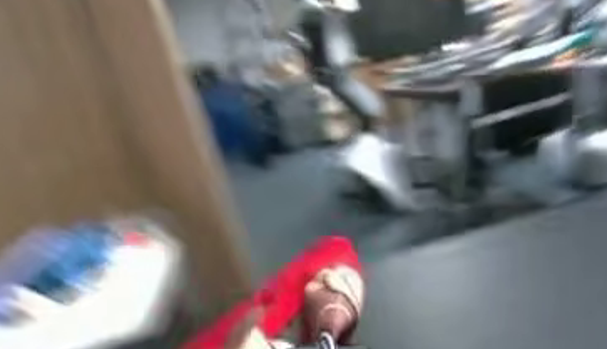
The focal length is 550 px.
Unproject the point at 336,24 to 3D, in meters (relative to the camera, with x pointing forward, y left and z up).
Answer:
(3.117, -0.184, 0.823)

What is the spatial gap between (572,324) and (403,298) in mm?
164

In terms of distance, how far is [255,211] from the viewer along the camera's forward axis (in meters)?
4.506

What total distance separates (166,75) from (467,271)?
67.8cm

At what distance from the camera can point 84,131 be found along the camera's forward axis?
4.591 feet

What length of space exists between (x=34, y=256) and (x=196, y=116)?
36.7 centimetres

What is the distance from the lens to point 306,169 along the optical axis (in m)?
5.430

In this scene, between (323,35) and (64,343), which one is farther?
(323,35)

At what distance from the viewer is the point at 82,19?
135.0 cm

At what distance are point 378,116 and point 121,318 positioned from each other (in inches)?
136.92

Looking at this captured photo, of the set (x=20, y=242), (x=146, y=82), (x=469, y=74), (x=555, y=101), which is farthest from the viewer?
(x=555, y=101)

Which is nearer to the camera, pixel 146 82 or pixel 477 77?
pixel 146 82

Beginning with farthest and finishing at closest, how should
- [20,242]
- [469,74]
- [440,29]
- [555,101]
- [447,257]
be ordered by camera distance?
[555,101], [469,74], [440,29], [20,242], [447,257]

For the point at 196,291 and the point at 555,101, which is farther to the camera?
the point at 555,101

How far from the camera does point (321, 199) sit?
167.83 inches

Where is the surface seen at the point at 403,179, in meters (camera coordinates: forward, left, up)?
(3.486, -0.633, -0.036)

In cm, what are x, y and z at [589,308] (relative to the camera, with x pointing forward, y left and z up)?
(44.1, -23.5, -11.0)

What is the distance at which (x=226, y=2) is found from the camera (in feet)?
25.068

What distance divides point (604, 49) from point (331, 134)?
15.755 ft

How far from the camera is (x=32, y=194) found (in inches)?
54.13

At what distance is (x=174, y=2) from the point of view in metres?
7.615

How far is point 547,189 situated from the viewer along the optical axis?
3060 mm

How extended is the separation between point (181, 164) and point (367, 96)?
2.972 m
